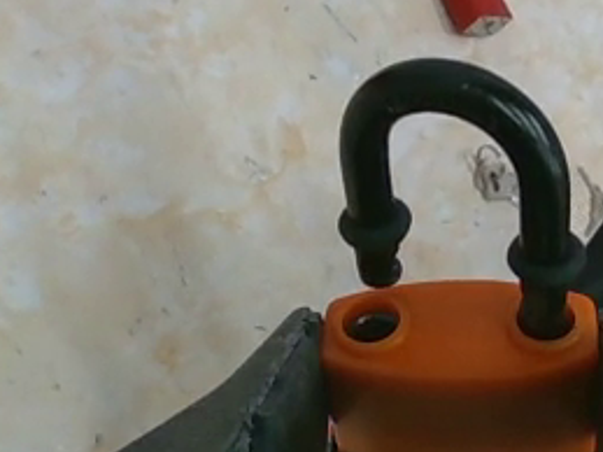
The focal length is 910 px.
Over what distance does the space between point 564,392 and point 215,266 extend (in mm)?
253

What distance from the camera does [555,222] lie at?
117 mm

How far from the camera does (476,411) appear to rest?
0.417 ft

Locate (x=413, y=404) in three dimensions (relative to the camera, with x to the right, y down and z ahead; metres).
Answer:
(0.016, 0.025, 0.130)

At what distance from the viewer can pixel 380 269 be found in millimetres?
138

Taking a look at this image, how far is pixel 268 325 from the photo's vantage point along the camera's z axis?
37.3 centimetres

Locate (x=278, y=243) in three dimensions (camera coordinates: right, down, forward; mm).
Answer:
(-9, 7, 389)

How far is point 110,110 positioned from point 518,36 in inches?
10.27

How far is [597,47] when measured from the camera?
56.5cm

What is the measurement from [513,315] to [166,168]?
25.5 cm

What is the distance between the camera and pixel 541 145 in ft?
0.362

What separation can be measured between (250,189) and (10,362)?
0.389ft

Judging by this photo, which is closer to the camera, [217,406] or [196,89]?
[217,406]

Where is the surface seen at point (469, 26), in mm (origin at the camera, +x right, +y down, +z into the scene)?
(90, -107, 483)

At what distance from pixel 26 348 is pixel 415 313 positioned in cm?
21.5

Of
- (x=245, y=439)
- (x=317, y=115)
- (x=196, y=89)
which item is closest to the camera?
(x=245, y=439)

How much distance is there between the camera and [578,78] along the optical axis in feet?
1.780

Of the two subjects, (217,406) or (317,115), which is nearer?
(217,406)

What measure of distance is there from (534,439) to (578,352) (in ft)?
0.046

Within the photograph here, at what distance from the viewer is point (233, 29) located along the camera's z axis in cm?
41.4

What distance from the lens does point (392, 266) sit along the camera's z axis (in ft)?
0.453

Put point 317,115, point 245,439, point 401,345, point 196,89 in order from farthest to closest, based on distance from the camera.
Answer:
point 317,115
point 196,89
point 401,345
point 245,439

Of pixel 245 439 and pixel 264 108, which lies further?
pixel 264 108
